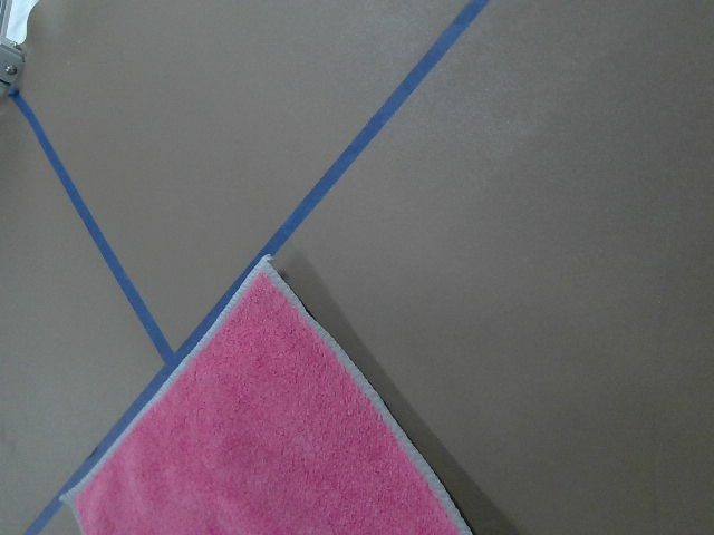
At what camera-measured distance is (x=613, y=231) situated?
23.3 centimetres

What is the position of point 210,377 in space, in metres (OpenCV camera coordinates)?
(-0.093, 0.071, 0.326)

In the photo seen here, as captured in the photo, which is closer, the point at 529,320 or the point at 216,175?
the point at 529,320

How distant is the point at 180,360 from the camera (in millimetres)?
345

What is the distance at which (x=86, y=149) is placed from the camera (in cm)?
43.9

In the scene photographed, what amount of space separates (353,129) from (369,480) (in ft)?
0.651

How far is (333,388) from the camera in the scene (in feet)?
0.929

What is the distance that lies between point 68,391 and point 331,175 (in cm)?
26.8

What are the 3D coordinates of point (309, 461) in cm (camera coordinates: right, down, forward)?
(-2.6, 10.7, 28.1)

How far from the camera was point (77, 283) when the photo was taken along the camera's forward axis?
0.411 metres

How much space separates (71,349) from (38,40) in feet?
1.063

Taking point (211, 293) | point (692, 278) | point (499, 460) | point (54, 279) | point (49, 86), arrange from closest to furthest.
1. point (692, 278)
2. point (499, 460)
3. point (211, 293)
4. point (54, 279)
5. point (49, 86)

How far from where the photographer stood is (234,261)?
0.338 metres

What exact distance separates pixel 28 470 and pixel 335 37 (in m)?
0.398

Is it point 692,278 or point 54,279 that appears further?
point 54,279

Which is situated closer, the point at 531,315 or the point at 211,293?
the point at 531,315

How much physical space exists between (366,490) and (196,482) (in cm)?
11.9

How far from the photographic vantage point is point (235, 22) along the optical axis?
37.8 cm

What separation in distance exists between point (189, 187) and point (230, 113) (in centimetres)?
6.1

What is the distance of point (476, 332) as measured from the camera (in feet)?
0.833

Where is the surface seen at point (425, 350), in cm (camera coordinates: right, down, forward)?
(3.5, 4.4, 26.5)

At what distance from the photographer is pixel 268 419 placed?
30.0 cm

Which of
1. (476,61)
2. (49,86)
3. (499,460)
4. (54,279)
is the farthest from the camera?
(49,86)
